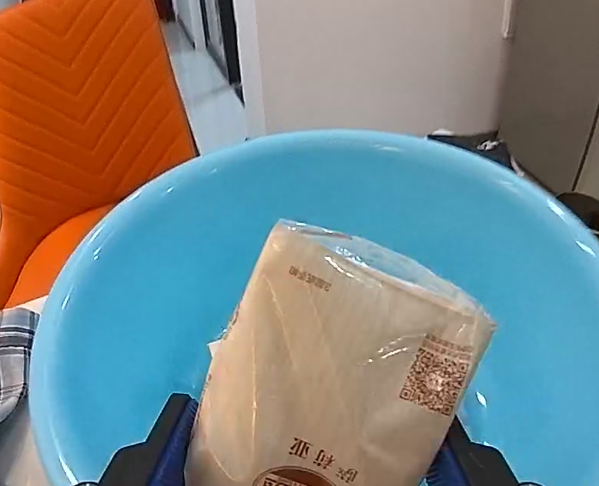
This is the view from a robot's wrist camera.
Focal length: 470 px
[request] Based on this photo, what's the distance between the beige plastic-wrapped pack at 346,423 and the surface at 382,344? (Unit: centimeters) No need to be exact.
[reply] about 2 cm
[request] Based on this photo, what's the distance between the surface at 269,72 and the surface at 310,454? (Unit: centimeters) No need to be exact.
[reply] about 144 cm
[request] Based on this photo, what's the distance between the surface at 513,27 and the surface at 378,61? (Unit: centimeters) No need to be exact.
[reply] about 56 cm
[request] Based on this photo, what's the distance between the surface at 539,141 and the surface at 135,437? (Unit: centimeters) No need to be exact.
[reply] about 177 cm
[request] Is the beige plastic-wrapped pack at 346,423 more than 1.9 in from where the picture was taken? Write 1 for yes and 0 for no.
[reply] 1
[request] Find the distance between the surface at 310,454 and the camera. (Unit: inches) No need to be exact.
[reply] about 4 in
